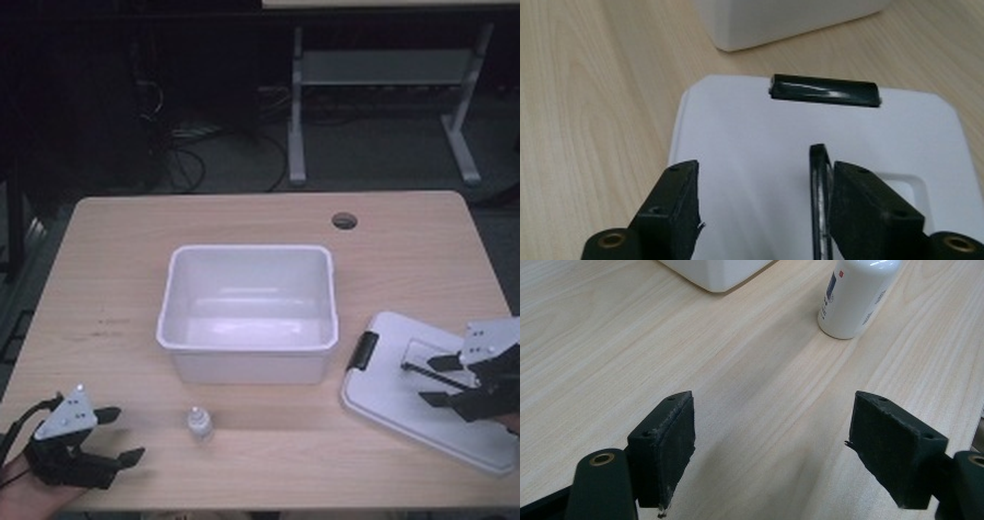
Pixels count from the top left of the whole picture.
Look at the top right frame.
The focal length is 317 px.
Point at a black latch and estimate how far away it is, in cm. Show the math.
Position in the image: (826, 90)
Opposite edges: (771, 86), (878, 95)
Size in the image = sqrt((878 - 771)**2 + (95 - 86)**2) = 107 px
Actual size ~ 6.9 cm
Depth = focal length * actual size / size in the image = 317 * 6.9 / 107 = 20.4 cm
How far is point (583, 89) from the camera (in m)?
0.222
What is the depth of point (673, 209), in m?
0.077
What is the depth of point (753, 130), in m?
0.186
